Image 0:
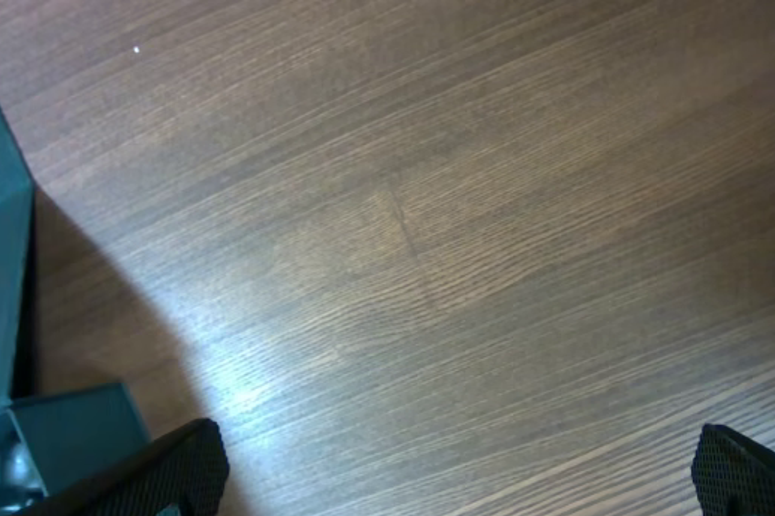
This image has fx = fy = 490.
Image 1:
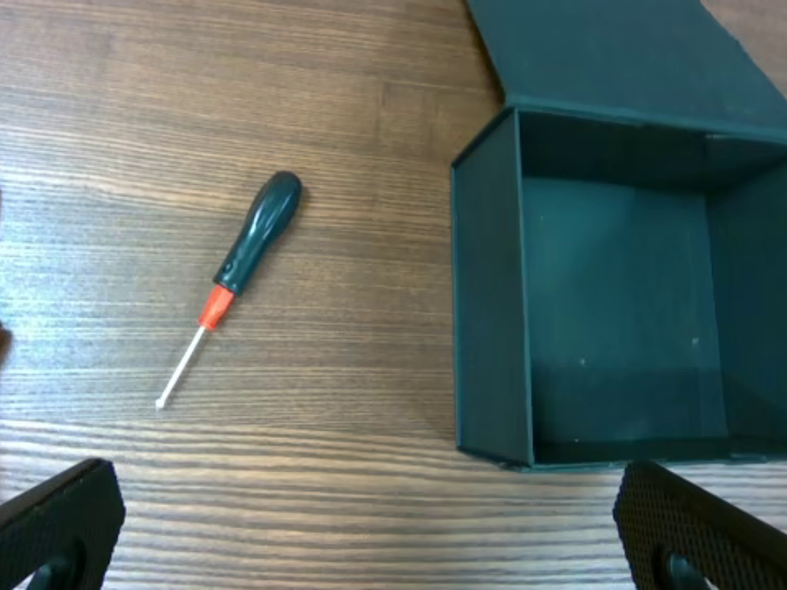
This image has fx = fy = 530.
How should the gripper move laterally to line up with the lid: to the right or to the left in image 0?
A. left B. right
A
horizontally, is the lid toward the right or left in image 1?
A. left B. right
B
